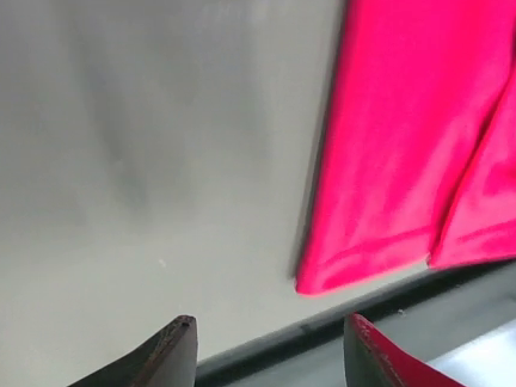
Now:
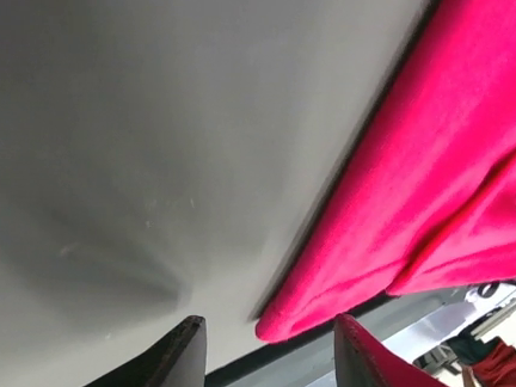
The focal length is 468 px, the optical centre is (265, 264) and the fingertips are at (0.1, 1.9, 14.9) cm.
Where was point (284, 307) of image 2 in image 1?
[311, 258]
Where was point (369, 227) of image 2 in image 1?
[375, 183]
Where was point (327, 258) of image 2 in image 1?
[334, 206]
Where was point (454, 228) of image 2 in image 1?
[465, 188]
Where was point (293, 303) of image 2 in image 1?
[316, 253]
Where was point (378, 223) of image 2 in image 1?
[383, 179]
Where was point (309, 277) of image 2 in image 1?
[324, 228]
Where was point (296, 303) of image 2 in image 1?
[320, 254]
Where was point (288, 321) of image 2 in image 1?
[319, 274]
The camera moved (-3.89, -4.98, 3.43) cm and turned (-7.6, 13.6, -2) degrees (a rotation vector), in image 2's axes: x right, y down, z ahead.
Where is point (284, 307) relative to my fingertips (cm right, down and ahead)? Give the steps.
Match in image 1: (311, 258)
Lens distortion: small
Without the rotation = (311, 258) rotated by (7.6, -13.6, 2) degrees = (200, 195)
Shift in y = 195 - 307 = -112 px
Pixels from centre = 195 - 264 = -69 px
Depth = (focal length × move down - pixels from centre × move ahead) / shift = (468 × (-4.98) - (-69) × 3.43) / (-112) = (-2330.64 - (-236.67)) / (-112) = -2093.97 / (-112) = 18.7 cm
Right of the camera = (x - centre x) × depth / focal length = (284 - 265) × 18.7 / 468 = 0.8 cm
Down from the camera = (y - centre y) × depth / focal length = (307 - 264) × 18.7 / 468 = 1.7 cm
From the fingertips = (right, down, depth) - fingertips = (0.8, 1.7, 18.7) - (0.1, 1.9, 14.9) = (0.7, -0.2, 3.8) cm
Between the fingers? no
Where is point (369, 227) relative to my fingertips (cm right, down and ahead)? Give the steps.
Match in image 1: (375, 183)
Lens distortion: small
Without the rotation = (375, 183) rotated by (7.6, -13.6, 2) degrees = (267, 122)
Shift in y = 122 - 227 = -105 px
Pixels from centre = 122 - 264 = -142 px
Depth = (focal length × move down - pixels from centre × move ahead) / shift = (468 × (-4.98) - (-142) × 3.43) / (-105) = (-2330.64 - (-487.06)) / (-105) = -1843.58 / (-105) = 17.6 cm
Right of the camera = (x - centre x) × depth / focal length = (369 - 265) × 17.6 / 468 = 3.9 cm
Down from the camera = (y - centre y) × depth / focal length = (227 - 264) × 17.6 / 468 = -1.4 cm
From the fingertips = (right, down, depth) - fingertips = (3.9, -1.4, 17.6) - (0.1, 1.9, 14.9) = (3.8, -3.3, 2.7) cm
Between the fingers? no
